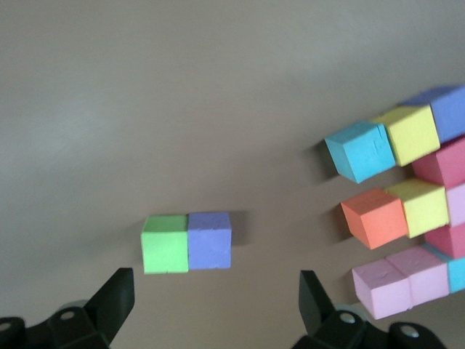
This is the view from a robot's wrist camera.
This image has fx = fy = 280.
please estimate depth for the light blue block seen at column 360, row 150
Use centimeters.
around 37.2 centimeters
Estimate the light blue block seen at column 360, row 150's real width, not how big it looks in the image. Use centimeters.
around 7.8 centimeters
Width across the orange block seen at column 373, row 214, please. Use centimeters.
around 8.5 centimeters
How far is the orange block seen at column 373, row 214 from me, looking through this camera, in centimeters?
around 39.8 centimeters
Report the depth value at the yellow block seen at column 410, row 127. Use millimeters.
around 368 millimeters
